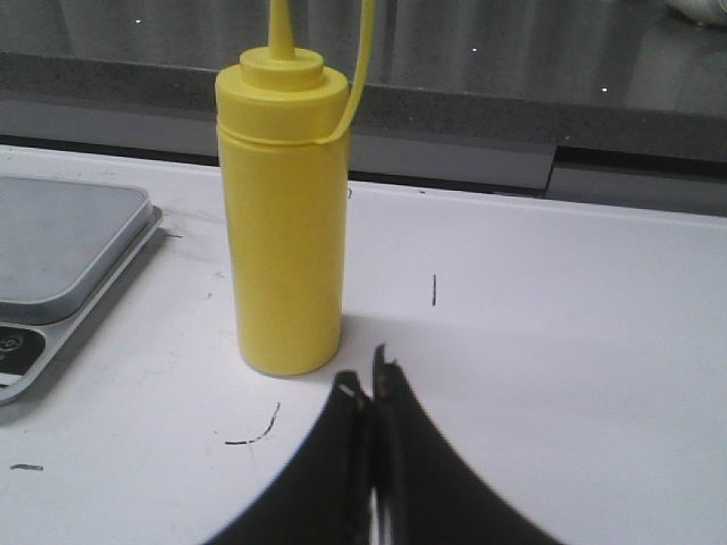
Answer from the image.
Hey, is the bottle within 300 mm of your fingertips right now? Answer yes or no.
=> Yes
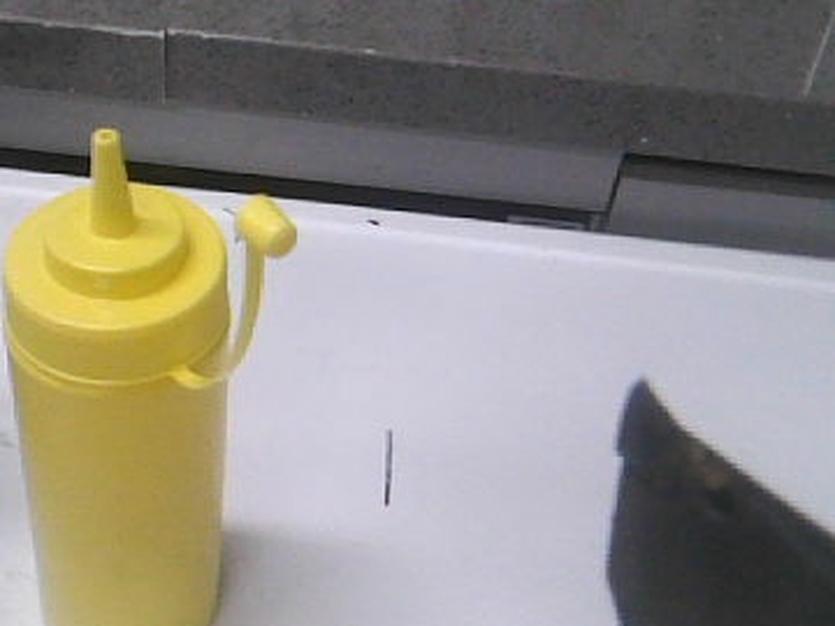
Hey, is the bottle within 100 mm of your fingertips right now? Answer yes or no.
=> No
